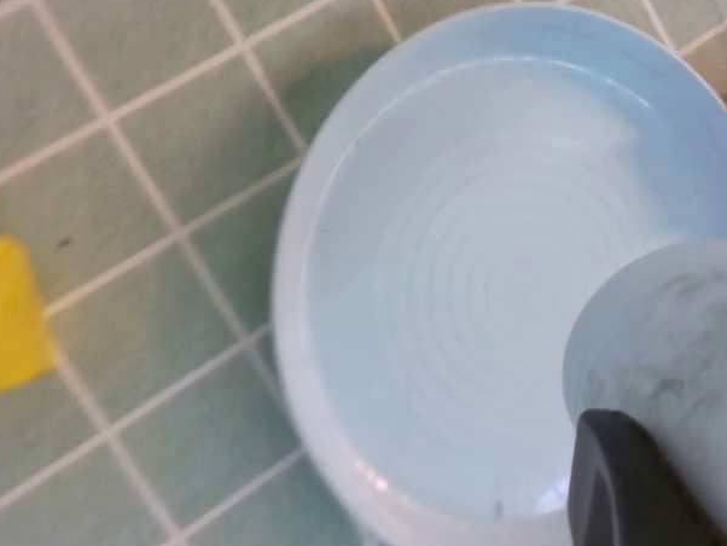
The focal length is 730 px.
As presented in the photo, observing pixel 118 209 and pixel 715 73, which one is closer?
pixel 118 209

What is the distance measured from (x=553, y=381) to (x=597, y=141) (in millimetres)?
88

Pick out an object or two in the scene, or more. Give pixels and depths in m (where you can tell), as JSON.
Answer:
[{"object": "plate", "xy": [455, 248], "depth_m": 0.250}, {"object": "cup", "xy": [673, 321]}]

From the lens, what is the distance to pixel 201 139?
0.228 meters

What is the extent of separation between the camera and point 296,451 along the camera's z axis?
0.768 feet

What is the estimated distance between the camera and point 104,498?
8.57 inches

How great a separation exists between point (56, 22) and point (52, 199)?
52 mm

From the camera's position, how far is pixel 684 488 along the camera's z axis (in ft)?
0.290

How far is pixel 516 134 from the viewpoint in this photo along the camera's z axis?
0.258 m

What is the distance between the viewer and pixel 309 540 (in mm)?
235

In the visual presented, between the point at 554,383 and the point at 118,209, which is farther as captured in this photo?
the point at 554,383

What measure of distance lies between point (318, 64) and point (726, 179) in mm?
158

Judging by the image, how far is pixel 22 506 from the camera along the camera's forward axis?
0.694ft

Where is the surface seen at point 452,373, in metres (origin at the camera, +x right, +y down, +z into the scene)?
(0.030, 0.034, 0.248)

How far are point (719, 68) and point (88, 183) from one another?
0.236 m

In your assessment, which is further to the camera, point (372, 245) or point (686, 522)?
point (372, 245)

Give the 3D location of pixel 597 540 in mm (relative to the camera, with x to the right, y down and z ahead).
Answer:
(32, 37, 102)

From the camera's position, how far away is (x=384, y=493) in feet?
0.762
